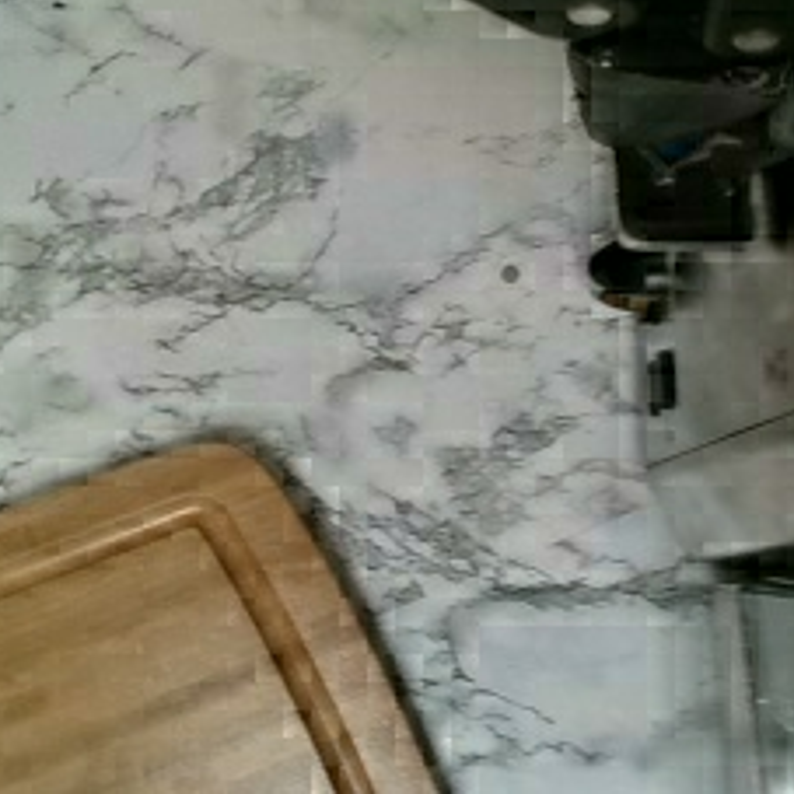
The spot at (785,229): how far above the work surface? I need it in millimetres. 148 millimetres
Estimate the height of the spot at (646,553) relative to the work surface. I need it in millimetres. 0 millimetres
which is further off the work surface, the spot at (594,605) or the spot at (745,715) the spot at (745,715)
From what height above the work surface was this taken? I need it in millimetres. 341 millimetres
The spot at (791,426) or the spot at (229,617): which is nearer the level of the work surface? the spot at (229,617)
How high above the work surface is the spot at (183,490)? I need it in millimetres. 18 millimetres
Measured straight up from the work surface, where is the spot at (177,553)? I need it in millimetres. 18 millimetres
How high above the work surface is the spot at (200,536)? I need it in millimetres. 18 millimetres
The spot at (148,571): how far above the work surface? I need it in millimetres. 18 millimetres
